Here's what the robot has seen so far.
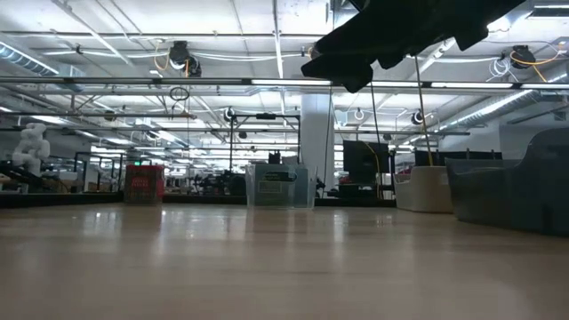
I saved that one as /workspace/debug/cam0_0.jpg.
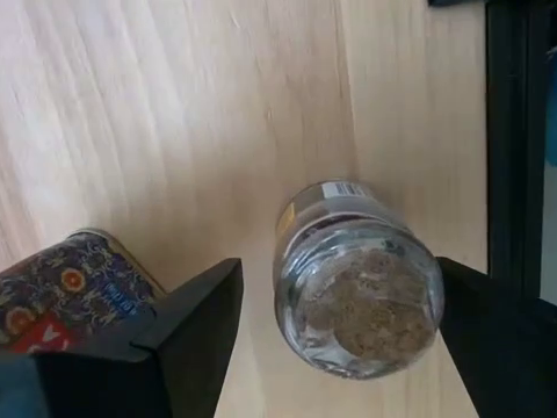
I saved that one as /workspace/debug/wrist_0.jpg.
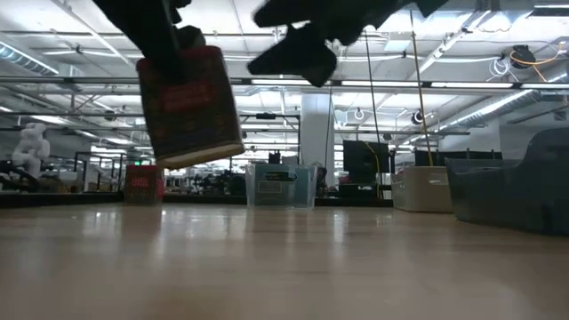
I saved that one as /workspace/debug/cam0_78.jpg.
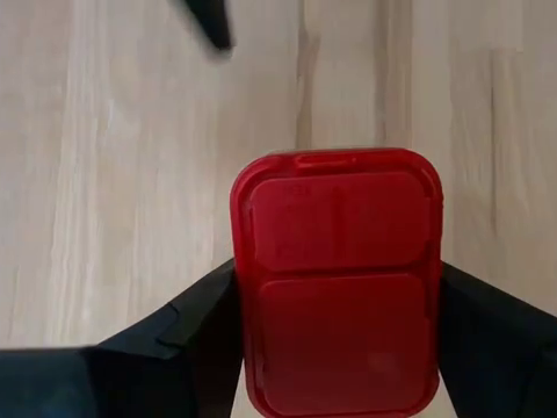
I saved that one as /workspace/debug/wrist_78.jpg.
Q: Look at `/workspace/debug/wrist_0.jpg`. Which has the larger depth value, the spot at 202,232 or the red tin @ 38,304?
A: Of the spot at 202,232 and the red tin @ 38,304, the camera is farther from the spot at 202,232.
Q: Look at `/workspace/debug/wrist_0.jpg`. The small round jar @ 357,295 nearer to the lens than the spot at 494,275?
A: Yes.
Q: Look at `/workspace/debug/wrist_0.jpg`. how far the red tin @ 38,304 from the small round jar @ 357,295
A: The estimated distance from the small round jar @ 357,295 to the red tin @ 38,304 is 81 millimetres.
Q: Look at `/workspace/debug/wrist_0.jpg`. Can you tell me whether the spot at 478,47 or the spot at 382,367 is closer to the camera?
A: Between the spot at 382,367 and the spot at 478,47, the nearer to the camera turns out to be the spot at 382,367.
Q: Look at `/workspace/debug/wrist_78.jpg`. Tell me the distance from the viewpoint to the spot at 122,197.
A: The depth of the spot at 122,197 is 223 millimetres.
